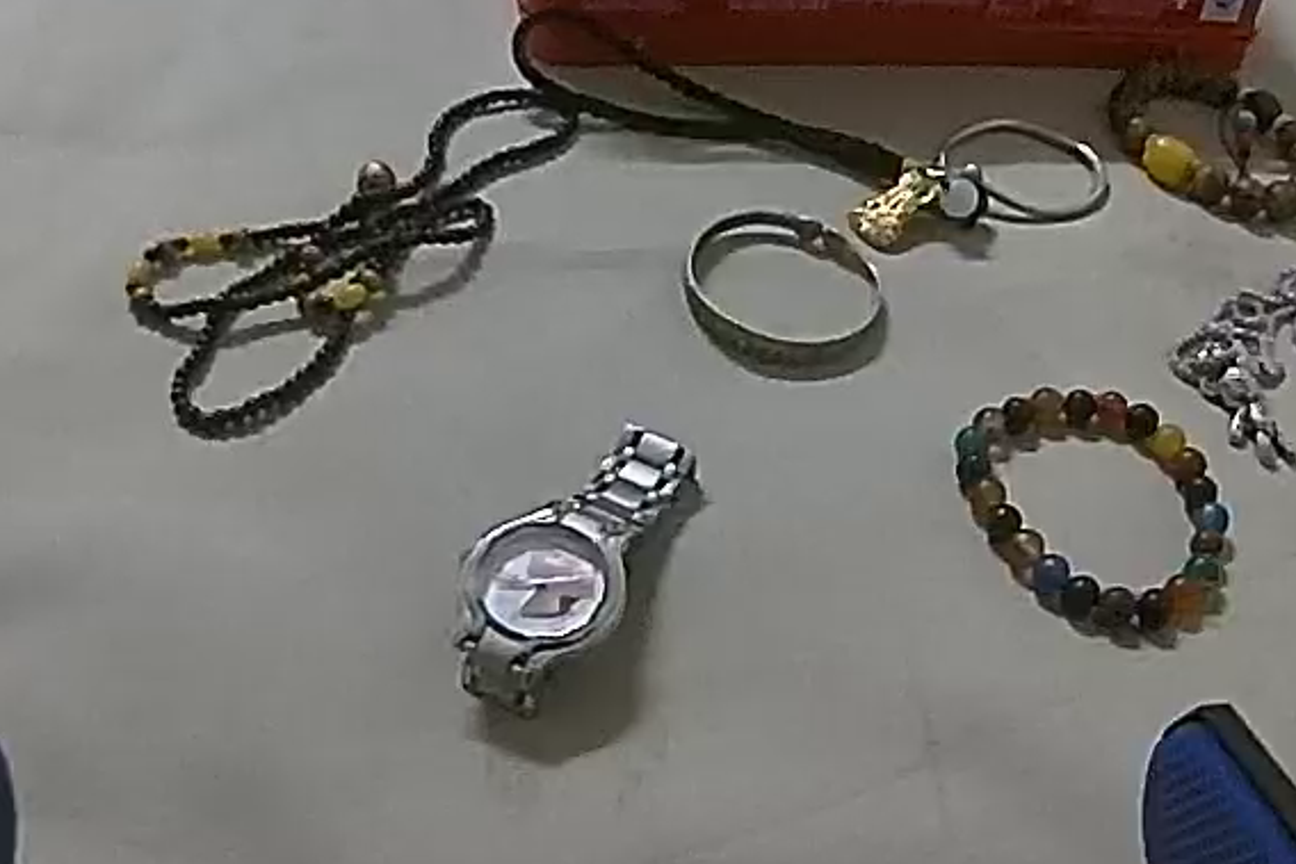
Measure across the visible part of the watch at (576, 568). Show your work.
Real span ≈ 2.7 cm
Endpoints: (520, 516), (621, 611)
Span in pixels = √((621 - 520)² + (611 - 516)²) = 139 px
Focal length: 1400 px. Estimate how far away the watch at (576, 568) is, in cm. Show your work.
Distance from the camera = focal length × real span / span in pixels = 1400 × 2.7 / 139 = 27.2 cm
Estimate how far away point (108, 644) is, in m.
0.261
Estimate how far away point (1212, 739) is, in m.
0.099
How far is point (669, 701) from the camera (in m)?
0.256
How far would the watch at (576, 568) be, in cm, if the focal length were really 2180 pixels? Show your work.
Distance from the camera = focal length × real span / span in pixels = 2180 × 2.7 / 139 = 42.3 cm
